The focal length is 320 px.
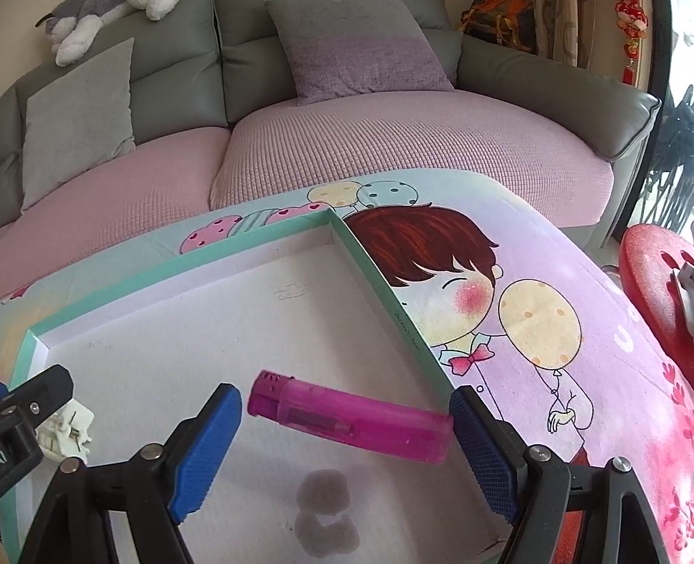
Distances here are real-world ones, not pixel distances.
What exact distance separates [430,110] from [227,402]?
598 mm

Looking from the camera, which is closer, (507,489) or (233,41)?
(507,489)

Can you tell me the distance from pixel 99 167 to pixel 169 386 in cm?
69.3

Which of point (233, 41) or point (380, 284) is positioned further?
point (233, 41)

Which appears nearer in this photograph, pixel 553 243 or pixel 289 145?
pixel 553 243

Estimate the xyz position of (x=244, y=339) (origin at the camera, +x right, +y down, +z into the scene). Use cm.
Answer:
(-6.3, 3.5, 18.4)

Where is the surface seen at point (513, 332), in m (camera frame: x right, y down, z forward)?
(0.099, 0.029, 0.167)

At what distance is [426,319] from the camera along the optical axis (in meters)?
0.182

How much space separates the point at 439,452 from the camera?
9.7 centimetres

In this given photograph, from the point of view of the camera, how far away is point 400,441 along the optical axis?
99mm

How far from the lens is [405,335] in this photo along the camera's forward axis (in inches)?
6.17

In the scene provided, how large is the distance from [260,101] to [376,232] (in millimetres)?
697

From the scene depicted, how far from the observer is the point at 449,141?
421 mm

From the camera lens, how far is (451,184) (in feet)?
0.995

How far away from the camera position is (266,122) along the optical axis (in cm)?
56.1

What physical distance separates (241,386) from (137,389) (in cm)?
7.6

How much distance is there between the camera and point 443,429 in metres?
0.099
